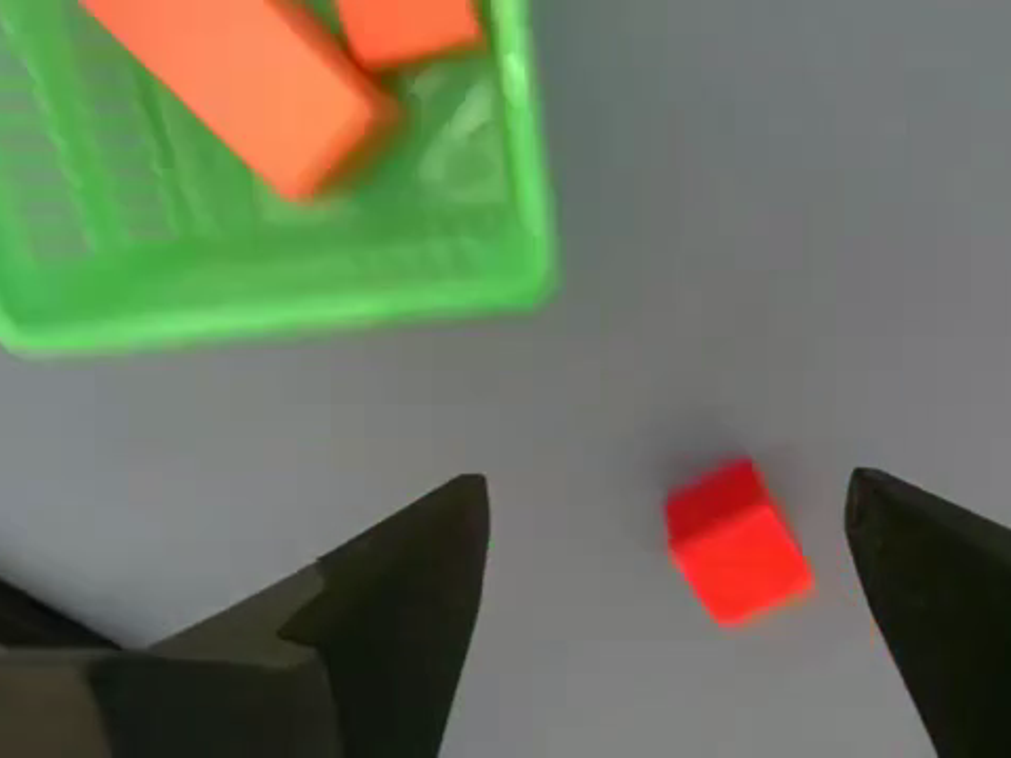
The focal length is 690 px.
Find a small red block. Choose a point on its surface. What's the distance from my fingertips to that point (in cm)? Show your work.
Where the fingertips would meet: at (669, 505), depth: about 11.0 cm
Small red block: at (731, 540), depth: about 18.8 cm
Ahead = object depth - fingertip depth = 18.8 - 11.0 = 7.8 cm
Right of the fingertips: about 2.5 cm
Down from the fingertips: about 2.3 cm
Distance = sqrt(ahead^2 + right^2 + down^2) = sqrt(7.8^2 + 2.5^2 + 2.3^2) = 8.5 cm
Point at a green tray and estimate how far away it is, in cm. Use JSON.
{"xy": [245, 297], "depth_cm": 14.4}
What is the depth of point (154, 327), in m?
0.142
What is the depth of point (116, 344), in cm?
14.5
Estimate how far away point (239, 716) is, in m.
0.046
